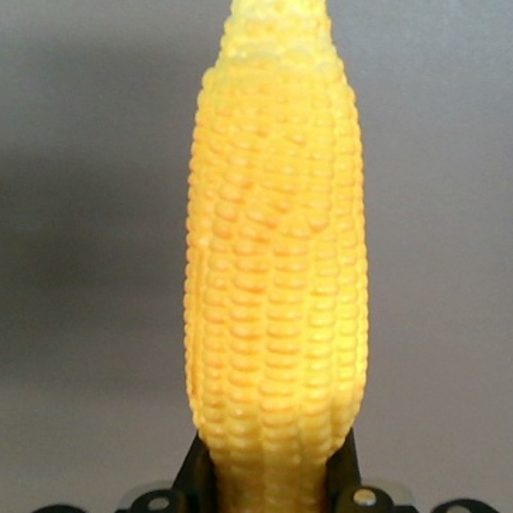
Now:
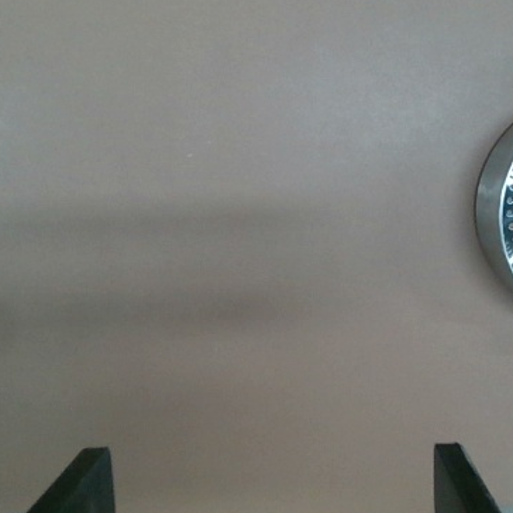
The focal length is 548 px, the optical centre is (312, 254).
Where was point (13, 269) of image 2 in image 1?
[52, 228]
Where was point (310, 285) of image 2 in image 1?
[465, 286]
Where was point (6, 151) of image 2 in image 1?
[49, 50]
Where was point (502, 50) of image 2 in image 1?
out of view
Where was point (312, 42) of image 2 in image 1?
out of view
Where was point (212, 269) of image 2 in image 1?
hidden
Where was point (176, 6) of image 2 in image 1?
out of view
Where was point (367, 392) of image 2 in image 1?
[504, 417]
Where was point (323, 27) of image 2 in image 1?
out of view
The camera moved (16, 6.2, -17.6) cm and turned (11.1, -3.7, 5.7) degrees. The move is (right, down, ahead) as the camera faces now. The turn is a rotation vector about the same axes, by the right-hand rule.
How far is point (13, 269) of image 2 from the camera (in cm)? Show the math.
Same point in image 1: (52, 228)
Lens distortion: small
Without the rotation = (52, 228) rotated by (-11.1, 3.7, -5.7) degrees = (95, 358)
Disparity in y = 358 - 269 = 89 px
Pixels from centre = 358 - 254 = 104 px
Depth = (focal length × move down - pixels from centre × move ahead) / disparity = (548 × 6.2 - 104 × (-17.6)) / 89 = (3397.6 - (-1830.4)) / 89 = 5228 / 89 = 58.7 cm
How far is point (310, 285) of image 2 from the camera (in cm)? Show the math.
Same point in image 1: (465, 286)
Lens distortion: small
Without the rotation = (465, 286) rotated by (-11.1, 3.7, -5.7) degrees = (517, 379)
Disparity in x = 517 - 310 = 207 px
Pixels from centre = 517 - 312 = 205 px
Depth = (focal length × move right - pixels from centre × move ahead) / disparity = (548 × 16 - 205 × (-17.6)) / 207 = (8768 - (-3608)) / 207 = 12376 / 207 = 59.8 cm
